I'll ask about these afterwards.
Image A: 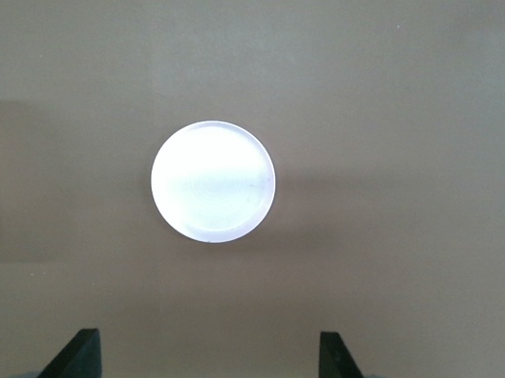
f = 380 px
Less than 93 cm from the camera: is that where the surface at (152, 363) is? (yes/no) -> Yes
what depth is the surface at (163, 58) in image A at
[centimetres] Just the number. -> 53.5
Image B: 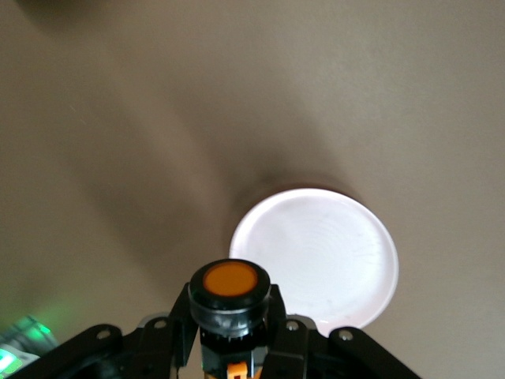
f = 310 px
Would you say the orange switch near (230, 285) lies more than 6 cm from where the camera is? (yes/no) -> Yes
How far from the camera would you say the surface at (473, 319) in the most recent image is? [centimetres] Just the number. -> 34.0
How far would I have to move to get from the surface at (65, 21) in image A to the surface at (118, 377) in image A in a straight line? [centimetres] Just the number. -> 58.5
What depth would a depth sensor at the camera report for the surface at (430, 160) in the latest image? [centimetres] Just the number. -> 30.7
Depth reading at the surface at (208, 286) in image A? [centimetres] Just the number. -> 60.9
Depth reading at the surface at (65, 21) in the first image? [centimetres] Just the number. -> 52.1
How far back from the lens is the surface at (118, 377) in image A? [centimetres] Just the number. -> 64.1
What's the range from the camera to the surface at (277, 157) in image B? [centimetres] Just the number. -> 33.7
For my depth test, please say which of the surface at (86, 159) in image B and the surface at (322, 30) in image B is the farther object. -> surface at (86, 159) in image B
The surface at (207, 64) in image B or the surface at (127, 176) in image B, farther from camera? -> surface at (127, 176) in image B
